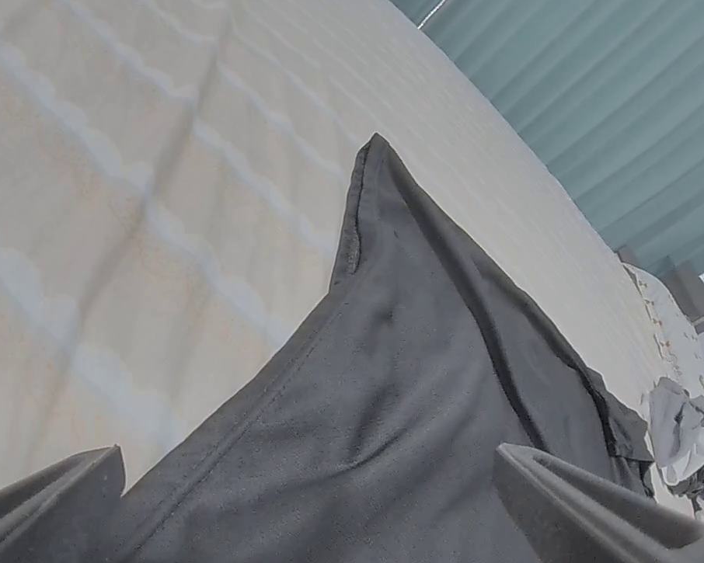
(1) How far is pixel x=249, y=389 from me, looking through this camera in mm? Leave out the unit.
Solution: 174
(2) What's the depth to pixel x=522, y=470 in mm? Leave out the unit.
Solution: 83
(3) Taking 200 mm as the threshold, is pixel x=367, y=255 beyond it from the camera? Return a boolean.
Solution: True
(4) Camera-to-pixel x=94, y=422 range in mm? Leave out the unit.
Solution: 123
